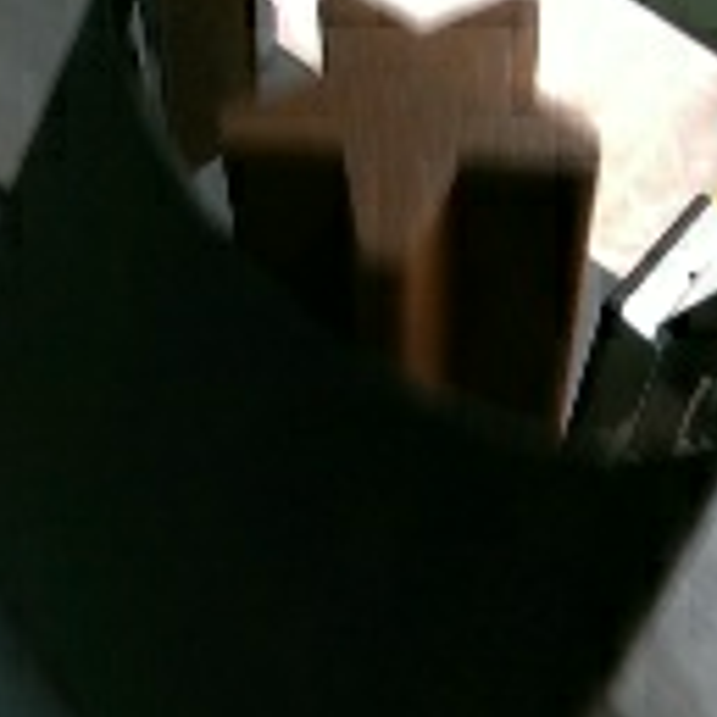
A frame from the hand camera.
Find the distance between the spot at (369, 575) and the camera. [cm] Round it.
11 cm.

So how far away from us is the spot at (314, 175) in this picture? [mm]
126 mm.

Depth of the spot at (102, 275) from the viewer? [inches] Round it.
5 in.

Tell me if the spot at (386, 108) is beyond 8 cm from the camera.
Yes.

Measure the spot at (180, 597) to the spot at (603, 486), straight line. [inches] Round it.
2 in.

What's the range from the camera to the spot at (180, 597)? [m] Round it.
0.12 m.

